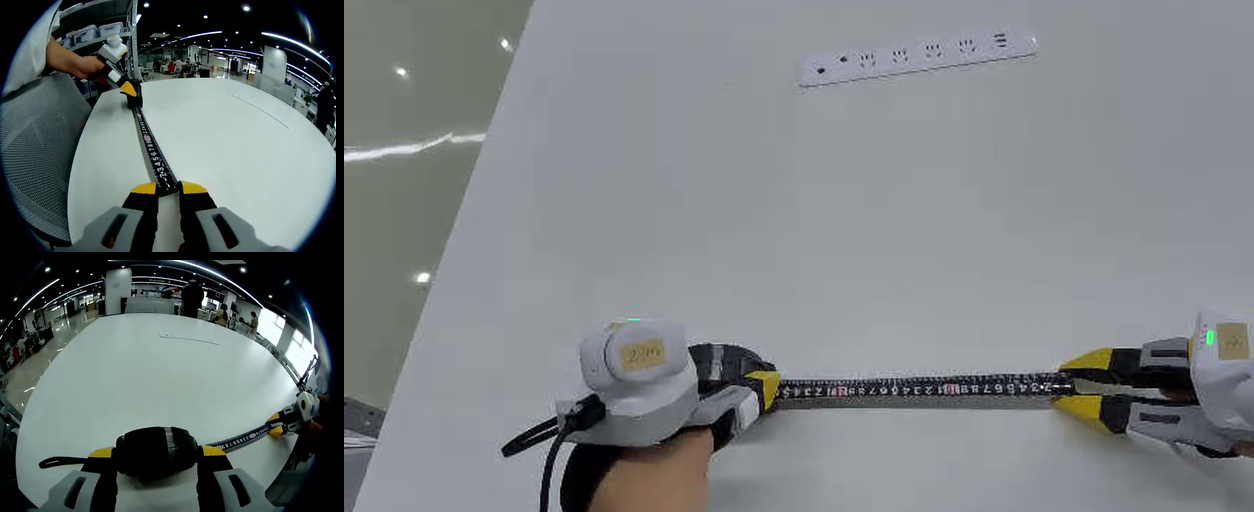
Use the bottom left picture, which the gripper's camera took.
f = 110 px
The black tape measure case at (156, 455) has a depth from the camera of 7 cm.
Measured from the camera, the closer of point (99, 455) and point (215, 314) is point (99, 455).
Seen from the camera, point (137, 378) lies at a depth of 24 cm.
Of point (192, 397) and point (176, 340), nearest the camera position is point (192, 397).
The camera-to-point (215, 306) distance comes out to 258 cm.
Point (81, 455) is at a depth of 12 cm.
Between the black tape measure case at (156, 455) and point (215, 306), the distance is 430 cm.
